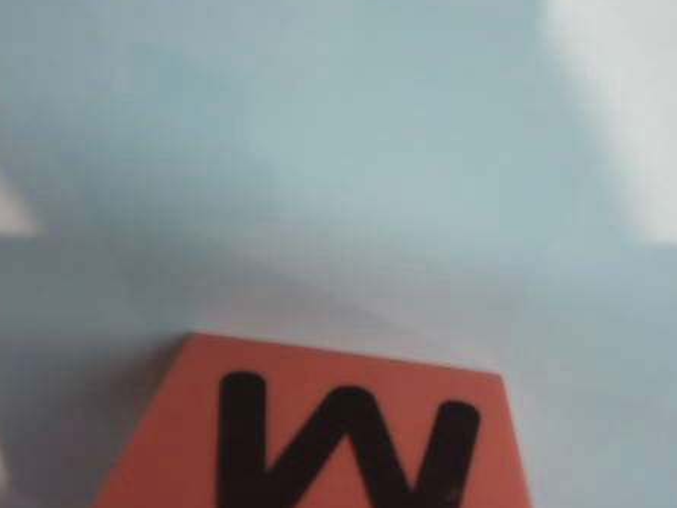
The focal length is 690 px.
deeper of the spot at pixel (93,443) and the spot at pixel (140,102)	The spot at pixel (93,443).
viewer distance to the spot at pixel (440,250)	10.9 centimetres.
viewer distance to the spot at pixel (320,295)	11.4 centimetres.
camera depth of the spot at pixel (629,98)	9.8 centimetres.
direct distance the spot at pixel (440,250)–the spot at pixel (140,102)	5.0 centimetres.
